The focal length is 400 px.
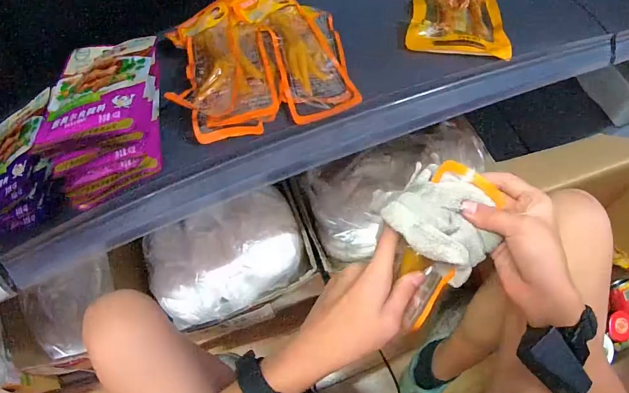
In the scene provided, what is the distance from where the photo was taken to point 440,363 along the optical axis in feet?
1.877

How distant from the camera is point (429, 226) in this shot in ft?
0.954

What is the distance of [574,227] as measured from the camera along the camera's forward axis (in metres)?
0.310

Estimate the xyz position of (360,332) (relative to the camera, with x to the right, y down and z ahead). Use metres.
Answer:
(0.033, 0.107, 0.295)

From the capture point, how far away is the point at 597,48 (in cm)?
42.8

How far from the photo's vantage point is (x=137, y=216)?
41.4 centimetres

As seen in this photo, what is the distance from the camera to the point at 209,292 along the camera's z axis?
21.04 inches

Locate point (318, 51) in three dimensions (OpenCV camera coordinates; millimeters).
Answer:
(0, -157, 412)

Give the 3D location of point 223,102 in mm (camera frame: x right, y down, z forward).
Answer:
(-90, -88, 368)

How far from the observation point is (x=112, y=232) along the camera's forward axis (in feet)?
1.404

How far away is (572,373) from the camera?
232 mm

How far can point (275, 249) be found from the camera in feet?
1.759
